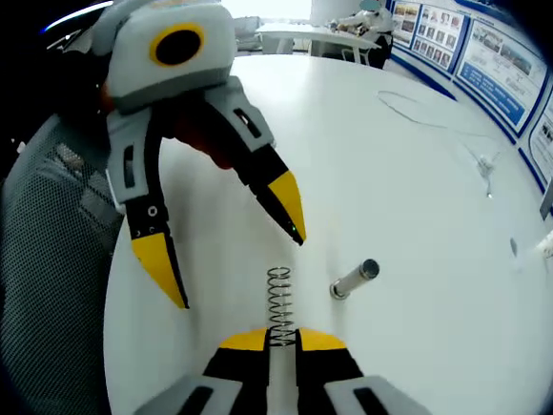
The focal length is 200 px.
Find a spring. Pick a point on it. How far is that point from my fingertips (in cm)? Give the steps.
Where the fingertips would meet: pixel (289, 326), depth ~ 12.5 cm
Spring: pixel (278, 285), depth ~ 15.2 cm
Forward = object depth - fingertip depth = 15.2 - 12.5 = 2.7 cm
Right of the fingertips ~ -0.8 cm
Down from the fingertips ~ -2.2 cm
Straight-line distance = sqrt(forward**2 + right**2 + down**2) = sqrt(2.7**2 + (-0.8)**2 + (-2.2)**2) = 3.6 cm
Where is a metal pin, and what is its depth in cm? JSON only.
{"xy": [368, 270], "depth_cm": 10.1}
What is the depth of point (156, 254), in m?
0.091
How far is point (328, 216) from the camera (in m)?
0.185
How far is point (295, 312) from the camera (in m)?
0.146
